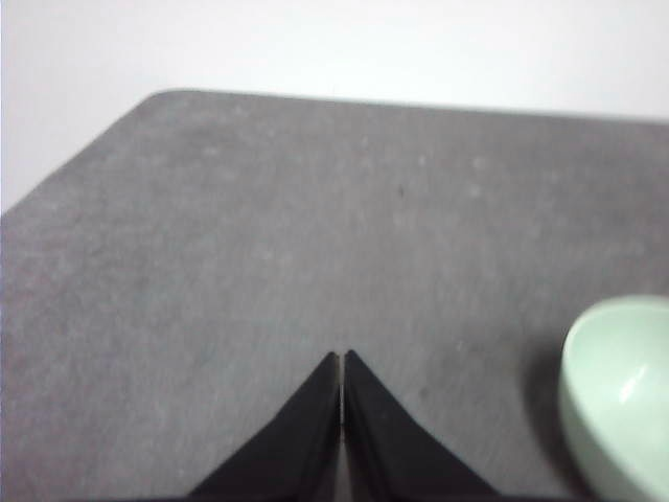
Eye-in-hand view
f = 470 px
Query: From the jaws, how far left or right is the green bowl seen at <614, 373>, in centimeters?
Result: right by 15.4cm
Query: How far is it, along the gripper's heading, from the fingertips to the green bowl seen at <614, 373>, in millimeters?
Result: approx. 126mm
